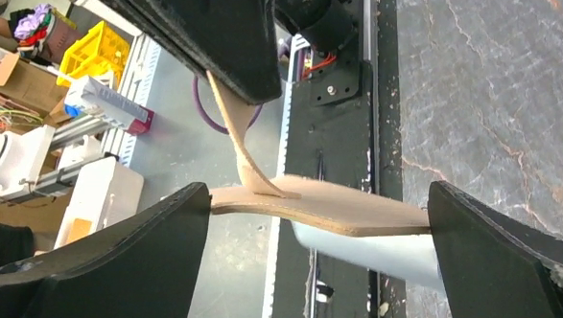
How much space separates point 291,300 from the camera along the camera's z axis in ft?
1.426

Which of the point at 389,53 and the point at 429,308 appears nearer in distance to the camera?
the point at 429,308

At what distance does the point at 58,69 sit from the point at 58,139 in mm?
2821

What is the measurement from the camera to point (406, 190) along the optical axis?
1.313ft

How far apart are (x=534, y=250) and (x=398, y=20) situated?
0.460 meters

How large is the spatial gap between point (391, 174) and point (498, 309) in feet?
1.109

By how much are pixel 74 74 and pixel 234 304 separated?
2.866 meters

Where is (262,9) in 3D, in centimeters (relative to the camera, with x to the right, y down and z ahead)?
(-0.6, -4.9, 13.4)

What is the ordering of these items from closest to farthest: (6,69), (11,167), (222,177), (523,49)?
(523,49)
(222,177)
(11,167)
(6,69)

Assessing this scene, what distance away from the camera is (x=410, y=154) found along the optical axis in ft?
1.353

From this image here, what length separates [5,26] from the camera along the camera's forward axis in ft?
12.827

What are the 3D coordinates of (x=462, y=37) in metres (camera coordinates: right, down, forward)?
(0.195, -0.130, 0.422)

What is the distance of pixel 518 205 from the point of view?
12.96 inches

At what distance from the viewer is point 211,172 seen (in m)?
0.596

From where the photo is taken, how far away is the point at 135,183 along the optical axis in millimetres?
685

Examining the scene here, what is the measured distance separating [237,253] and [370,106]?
23.4 cm

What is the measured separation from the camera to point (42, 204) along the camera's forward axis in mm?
1020

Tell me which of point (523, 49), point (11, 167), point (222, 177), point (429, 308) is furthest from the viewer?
point (11, 167)

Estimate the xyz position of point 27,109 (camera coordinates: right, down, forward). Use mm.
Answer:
(-1723, -342, 2981)

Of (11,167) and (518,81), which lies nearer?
(518,81)

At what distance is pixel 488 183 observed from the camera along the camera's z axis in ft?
1.155

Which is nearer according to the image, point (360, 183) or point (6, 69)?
point (360, 183)

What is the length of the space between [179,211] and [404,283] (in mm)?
303
